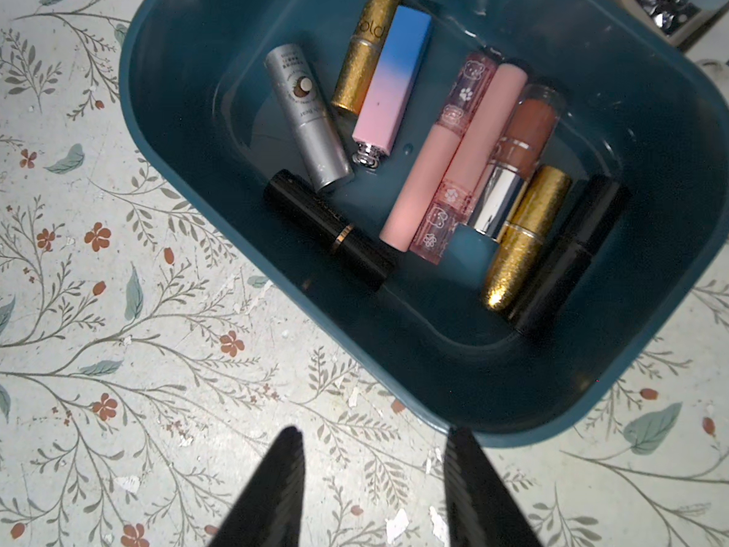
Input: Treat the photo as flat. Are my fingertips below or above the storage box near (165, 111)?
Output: Below.
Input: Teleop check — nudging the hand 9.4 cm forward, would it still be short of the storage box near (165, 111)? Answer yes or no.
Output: Yes.
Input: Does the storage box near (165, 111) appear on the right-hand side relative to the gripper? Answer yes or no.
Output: No.
